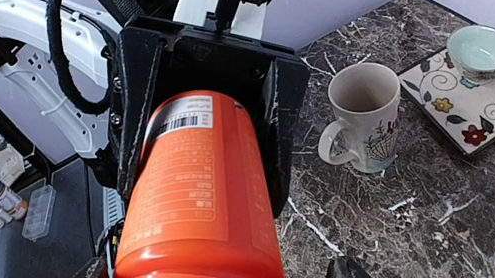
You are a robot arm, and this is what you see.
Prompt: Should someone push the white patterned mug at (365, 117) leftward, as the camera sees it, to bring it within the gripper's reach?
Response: Yes.

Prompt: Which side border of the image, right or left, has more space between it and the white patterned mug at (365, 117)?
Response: Left.

